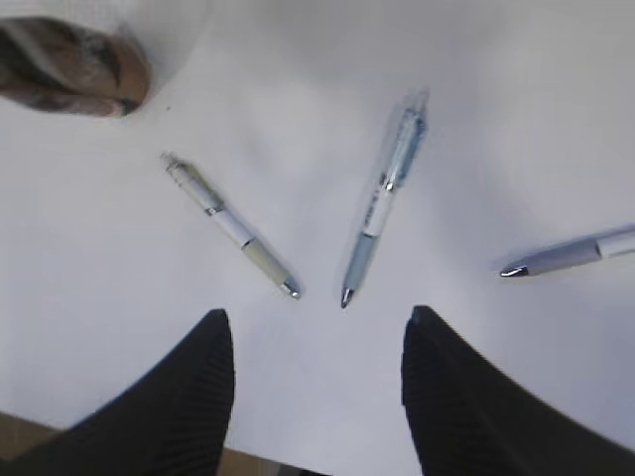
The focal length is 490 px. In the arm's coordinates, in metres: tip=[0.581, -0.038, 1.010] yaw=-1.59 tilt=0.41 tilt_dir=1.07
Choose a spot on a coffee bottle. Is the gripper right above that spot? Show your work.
Coffee bottle: pixel (69, 68)
Going straight down, the gripper lands at: (427, 184)
Gap right in the image ≈ -0.210 m
Gap up in the image ≈ 0.070 m
Image right, in the arm's axes = (cos(yaw), sin(yaw)) = (cos(-1.59), sin(-1.59)) = (-0.019, -1.000)
Image up, in the arm's axes = (-sin(yaw), cos(yaw)) = (1.000, -0.019)
Move = gap right × image right + gap up × image up = -0.210 × (-0.019, -1.000) + 0.070 × (1.000, -0.019) = (0.074, 0.209) m
Target = tip + move = (0.581, -0.038) + (0.074, 0.209) = (0.655, 0.171) m
Distance to move = √(0.074² + 0.209²) = 0.222 m
Lined up (within 0.02 m)? 0.222 ≥ 0.02, so no
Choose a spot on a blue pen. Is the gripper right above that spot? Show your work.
Blue pen: pixel (382, 198)
Going straight down, the gripper lands at: (427, 184)
Gap right in the image ≈ -0.028 m
Gap up in the image ≈ -0.010 m
Image right, in the arm's axes = (cos(yaw), sin(yaw)) = (cos(-1.59), sin(-1.59)) = (-0.019, -1.000)
Image up, in the arm's axes = (-sin(yaw), cos(yaw)) = (1.000, -0.019)
Move = gap right × image right + gap up × image up = -0.028 × (-0.019, -1.000) + (-0.010) × (1.000, -0.019) = (-0.009, 0.028) m
Target = tip + move = (0.581, -0.038) + (-0.009, 0.028) = (0.572, -0.010) m
Distance to move = √((-0.009)² + 0.028²) = 0.029 m
Lined up (within 0.02 m)? 0.029 ≥ 0.02, so no
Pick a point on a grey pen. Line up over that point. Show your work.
Grey pen: pixel (571, 254)
Going straight down, the gripper lands at: (427, 184)
Gap right in the image ≈ 0.086 m
Gap up in the image ≈ -0.034 m
Image right, in the arm's axes = (cos(yaw), sin(yaw)) = (cos(-1.59), sin(-1.59)) = (-0.019, -1.000)
Image up, in the arm's axes = (-sin(yaw), cos(yaw)) = (1.000, -0.019)
Move = gap right × image right + gap up × image up = 0.086 × (-0.019, -1.000) + (-0.034) × (1.000, -0.019) = (-0.036, -0.085) m
Target = tip + move = (0.581, -0.038) + (-0.036, -0.085) = (0.545, -0.123) m
Distance to move = √((-0.036)² + (-0.085)²) = 0.092 m
Already lined up (within 0.02 m)? 0.092 ≥ 0.02, so no
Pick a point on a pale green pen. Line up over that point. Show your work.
Pale green pen: pixel (229, 225)
Going straight down, the gripper lands at: (427, 184)
Gap right in the image ≈ -0.138 m
Gap up in the image ≈ -0.037 m
Image right, in the arm's axes = (cos(yaw), sin(yaw)) = (cos(-1.59), sin(-1.59)) = (-0.019, -1.000)
Image up, in the arm's axes = (-sin(yaw), cos(yaw)) = (1.000, -0.019)
Move = gap right × image right + gap up × image up = -0.138 × (-0.019, -1.000) + (-0.037) × (1.000, -0.019) = (-0.034, 0.139) m
Target = tip + move = (0.581, -0.038) + (-0.034, 0.139) = (0.547, 0.101) m
Distance to move = √((-0.034)² + 0.139²) = 0.143 m
Already lined up (within 0.02 m)? 0.143 ≥ 0.02, so no
